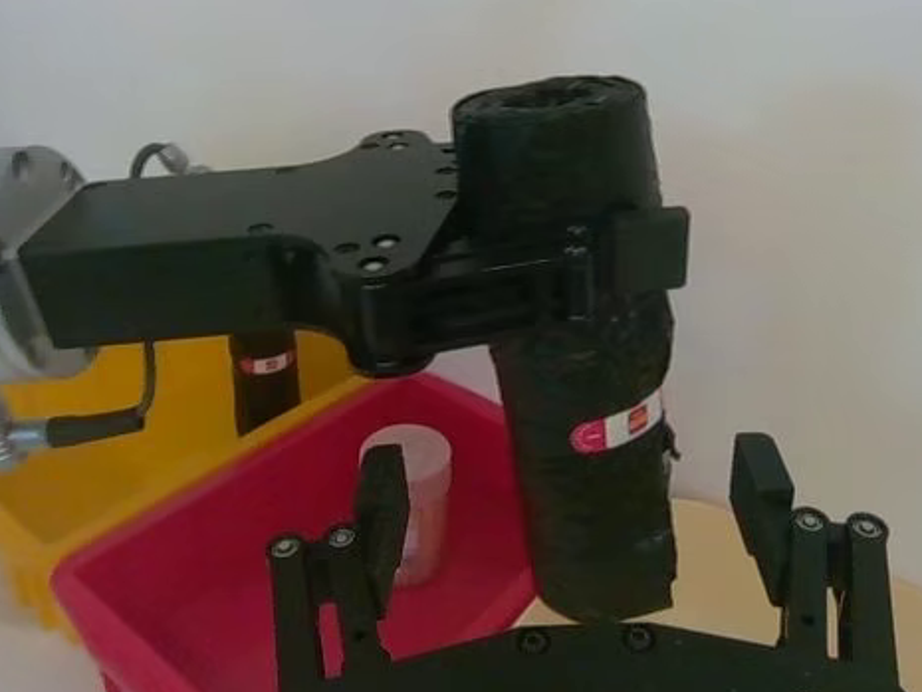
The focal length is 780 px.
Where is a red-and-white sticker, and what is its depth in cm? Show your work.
Position in the image: (625, 427)
Opposite edges: (574, 446), (664, 408)
Span in the image = sqrt((664 - 574)^2 + (446 - 408)^2) = 98 px
Actual span ≈ 2.6 cm
Distance = focal length * actual span / span in the image = 780 * 2.6 / 98 = 20.7 cm
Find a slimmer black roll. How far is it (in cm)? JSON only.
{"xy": [556, 151], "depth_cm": 16.1}
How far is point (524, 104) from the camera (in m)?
0.172
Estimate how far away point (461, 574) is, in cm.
45.4
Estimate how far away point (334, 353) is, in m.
0.554
